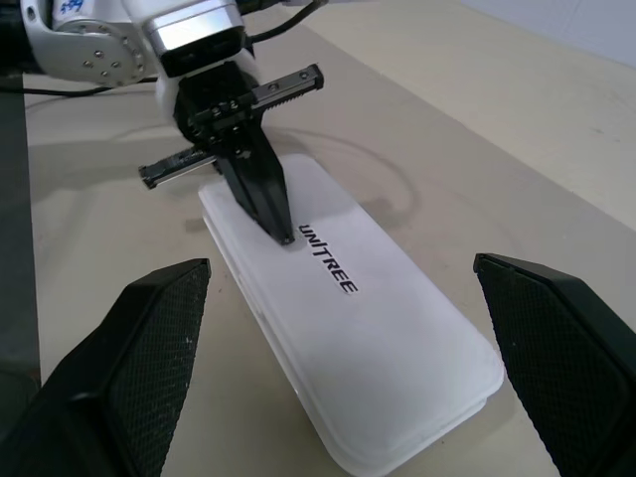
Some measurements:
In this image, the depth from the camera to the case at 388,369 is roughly 17.5cm.
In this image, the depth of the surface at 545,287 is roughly 7.3cm.
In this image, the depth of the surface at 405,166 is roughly 33.1cm.
